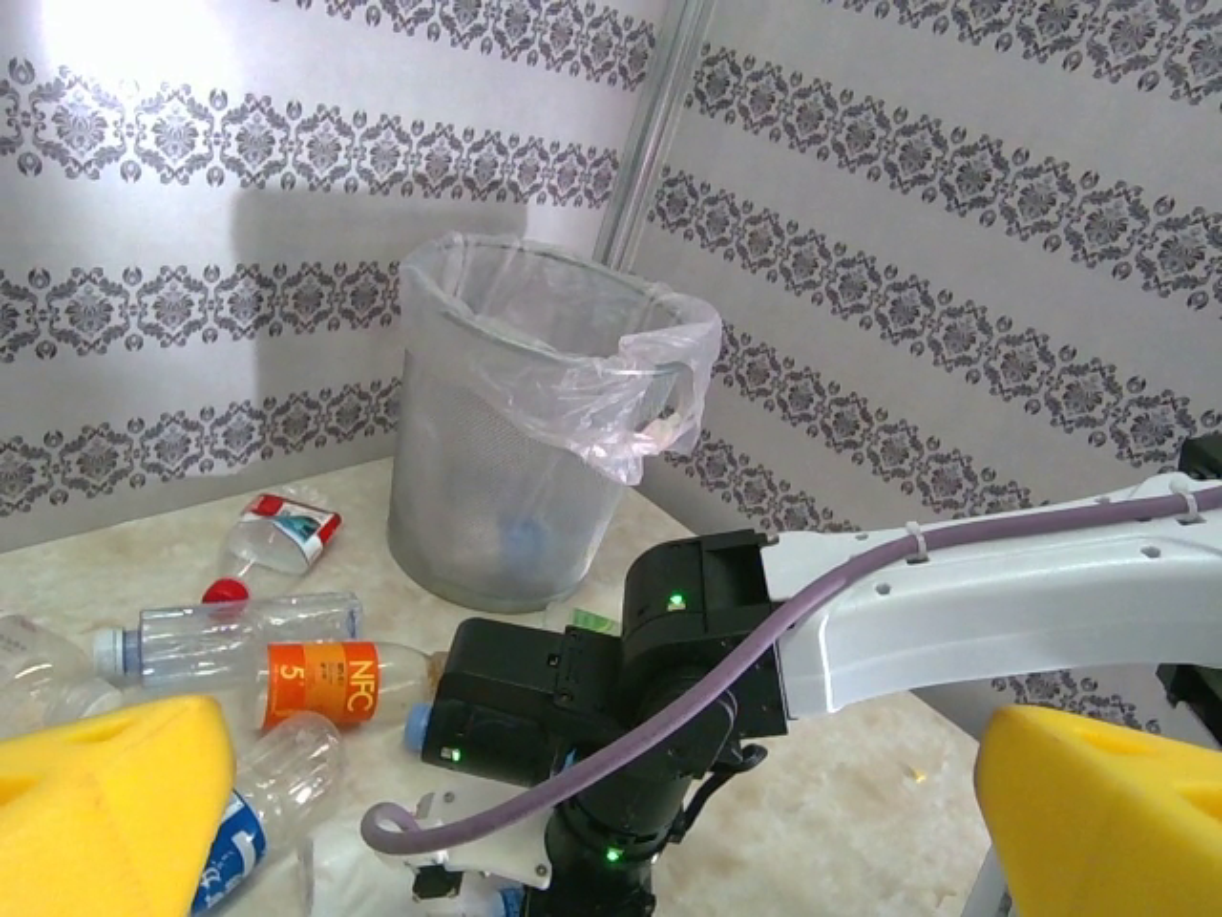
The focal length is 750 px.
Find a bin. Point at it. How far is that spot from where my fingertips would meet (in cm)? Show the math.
Where the fingertips would meet: pixel (604, 739), depth ≈ 9.4 cm
Bin: pixel (506, 478), depth ≈ 62.4 cm
Forward = object depth − fingertip depth = 62.4 − 9.4 = 53.0 cm
Right of the fingertips ≈ -7.6 cm
Down from the fingertips ≈ -2.3 cm
Distance = √(forward² + right² + down²) = √(53.0² + (-7.6)² + (-2.3)²) = 53.6 cm
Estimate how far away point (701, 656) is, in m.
0.29
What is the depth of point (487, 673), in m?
0.32
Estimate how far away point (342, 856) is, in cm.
42.9
